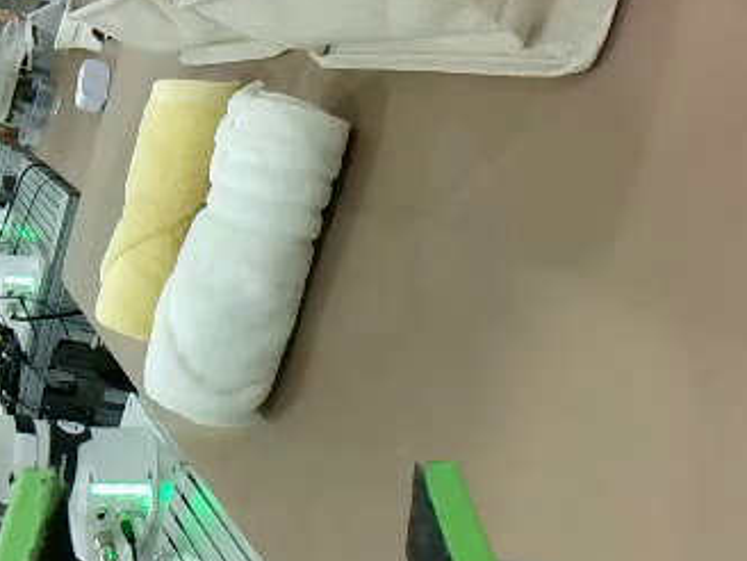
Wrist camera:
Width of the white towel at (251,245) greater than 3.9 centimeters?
yes
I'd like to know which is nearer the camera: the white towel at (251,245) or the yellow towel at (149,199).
white towel
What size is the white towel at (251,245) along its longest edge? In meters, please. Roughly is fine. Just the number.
0.21
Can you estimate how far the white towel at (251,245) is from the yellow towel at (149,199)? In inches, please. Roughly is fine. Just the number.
7
